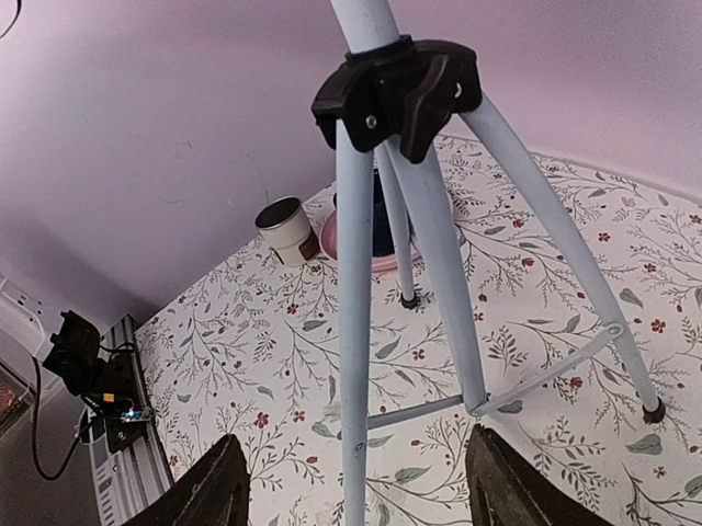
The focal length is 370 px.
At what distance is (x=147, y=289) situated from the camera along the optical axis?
66.5cm

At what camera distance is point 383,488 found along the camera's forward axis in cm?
28.0

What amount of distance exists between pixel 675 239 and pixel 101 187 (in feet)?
2.844

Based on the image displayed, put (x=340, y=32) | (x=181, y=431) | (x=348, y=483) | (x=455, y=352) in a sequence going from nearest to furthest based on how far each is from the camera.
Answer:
(x=348, y=483) → (x=455, y=352) → (x=181, y=431) → (x=340, y=32)

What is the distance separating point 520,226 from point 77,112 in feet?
2.334

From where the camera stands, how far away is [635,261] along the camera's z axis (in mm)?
343

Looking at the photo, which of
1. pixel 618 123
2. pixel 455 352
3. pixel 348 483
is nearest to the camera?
pixel 348 483

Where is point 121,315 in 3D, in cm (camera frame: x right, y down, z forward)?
(-46.4, 10.9, 64.6)

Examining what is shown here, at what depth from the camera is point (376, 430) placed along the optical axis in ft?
1.068

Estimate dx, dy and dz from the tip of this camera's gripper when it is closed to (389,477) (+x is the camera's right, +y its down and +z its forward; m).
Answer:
(0.031, 0.135, 0.192)

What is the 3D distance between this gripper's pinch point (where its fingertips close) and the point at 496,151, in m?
0.114

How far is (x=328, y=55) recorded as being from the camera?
27.64 inches

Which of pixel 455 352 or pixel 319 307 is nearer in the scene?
pixel 455 352

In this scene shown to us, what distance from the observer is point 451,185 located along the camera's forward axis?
0.579 m

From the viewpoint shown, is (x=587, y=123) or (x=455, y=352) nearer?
(x=455, y=352)

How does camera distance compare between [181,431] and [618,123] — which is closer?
[181,431]

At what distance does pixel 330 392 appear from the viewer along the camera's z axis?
37.6 cm

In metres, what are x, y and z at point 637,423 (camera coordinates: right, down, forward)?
(0.239, 0.137, 0.230)

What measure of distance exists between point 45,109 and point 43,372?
0.505m

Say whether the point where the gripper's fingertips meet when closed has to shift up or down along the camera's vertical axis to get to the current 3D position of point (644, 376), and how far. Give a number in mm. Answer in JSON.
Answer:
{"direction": "down", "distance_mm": 26}

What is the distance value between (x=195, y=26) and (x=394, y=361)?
630mm

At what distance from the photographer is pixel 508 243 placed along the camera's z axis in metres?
0.443

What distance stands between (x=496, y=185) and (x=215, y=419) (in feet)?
1.670

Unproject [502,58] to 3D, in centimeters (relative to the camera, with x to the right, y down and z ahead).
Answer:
(24.8, -33.4, 52.2)

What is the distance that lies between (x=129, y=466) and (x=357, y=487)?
14.43 inches

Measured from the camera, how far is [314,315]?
1.550 ft

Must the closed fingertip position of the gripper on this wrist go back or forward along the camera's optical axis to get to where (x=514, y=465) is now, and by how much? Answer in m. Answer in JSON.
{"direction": "back", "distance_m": 0.024}
